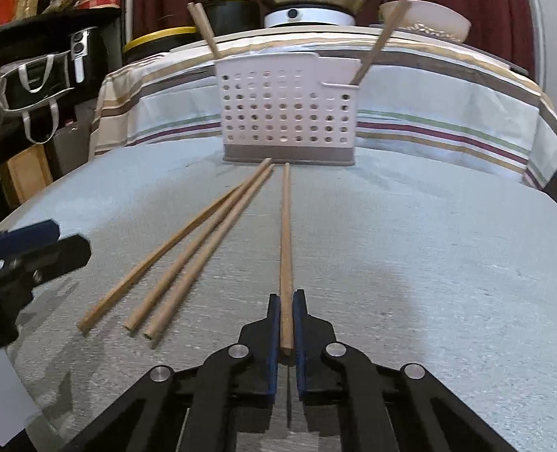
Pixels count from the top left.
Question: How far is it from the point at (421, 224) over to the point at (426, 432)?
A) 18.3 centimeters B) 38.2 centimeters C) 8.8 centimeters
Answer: A

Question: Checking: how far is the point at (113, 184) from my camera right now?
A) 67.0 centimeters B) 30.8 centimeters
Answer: B

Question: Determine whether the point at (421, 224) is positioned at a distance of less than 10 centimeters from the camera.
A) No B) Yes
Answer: A

